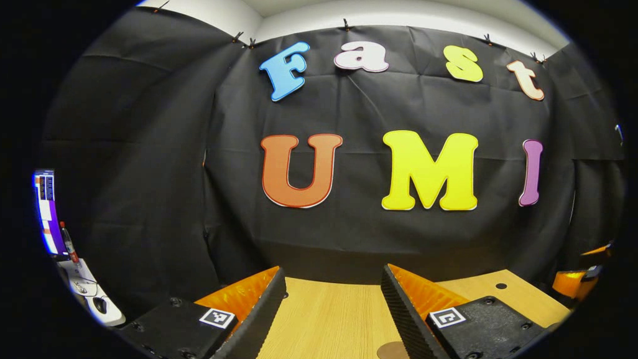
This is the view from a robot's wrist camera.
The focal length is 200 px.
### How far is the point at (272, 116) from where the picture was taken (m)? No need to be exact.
The z-distance from the camera to the point at (272, 116) is 0.75 m.

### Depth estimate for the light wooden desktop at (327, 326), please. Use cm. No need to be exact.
The range from the camera to the light wooden desktop at (327, 326) is 39 cm.

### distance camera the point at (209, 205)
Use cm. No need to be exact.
The point at (209, 205) lies at roughly 71 cm from the camera.

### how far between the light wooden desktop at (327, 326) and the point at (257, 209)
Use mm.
The Euclidean distance from the light wooden desktop at (327, 326) to the point at (257, 209) measures 498 mm.

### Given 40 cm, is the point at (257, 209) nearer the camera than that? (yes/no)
no

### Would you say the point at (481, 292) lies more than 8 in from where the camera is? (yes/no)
yes

